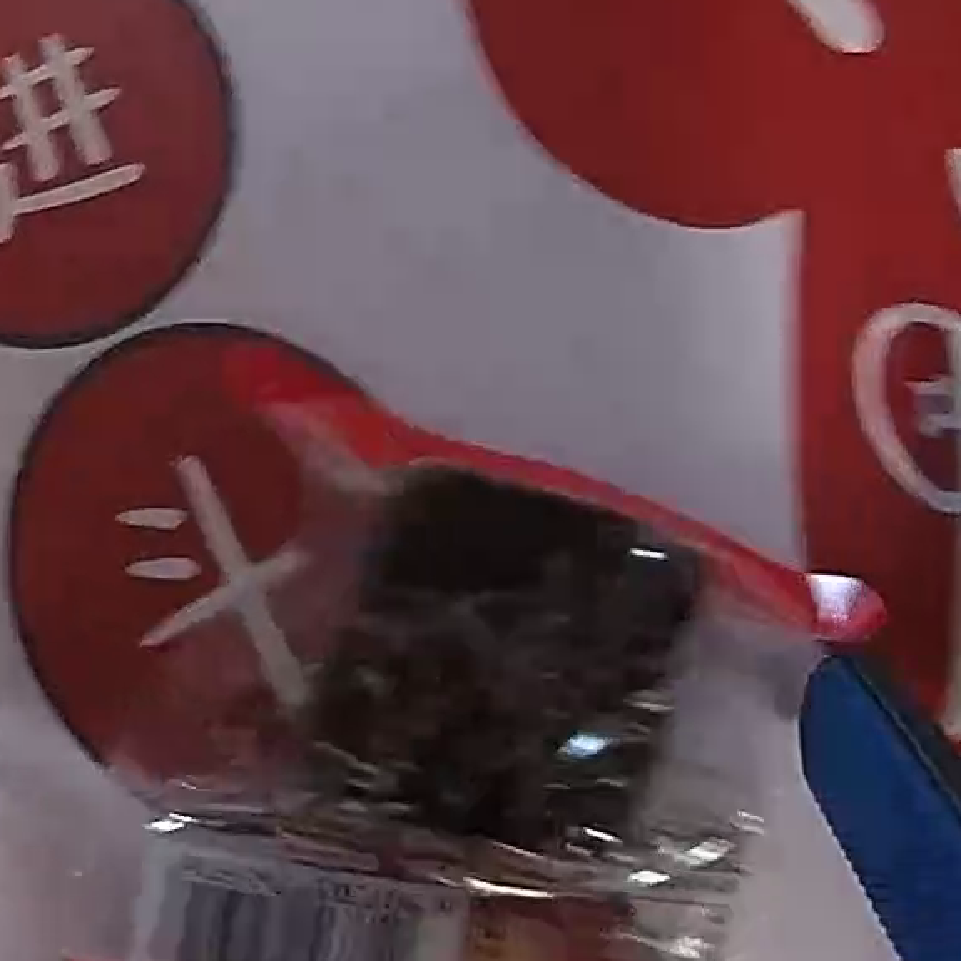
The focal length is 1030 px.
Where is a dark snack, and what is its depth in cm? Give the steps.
Position in the image: (488, 697)
Edges: (342, 630), (669, 714)
Apparent span = √((669 − 342)² + (714 − 630)²) = 338 px
True span ≈ 3.8 cm
Distance from the camera = focal length × true span / apparent span = 1030 × 3.8 / 338 = 11.6 cm
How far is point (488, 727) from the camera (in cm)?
10.9
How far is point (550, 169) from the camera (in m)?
0.13
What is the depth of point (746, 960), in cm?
10.9
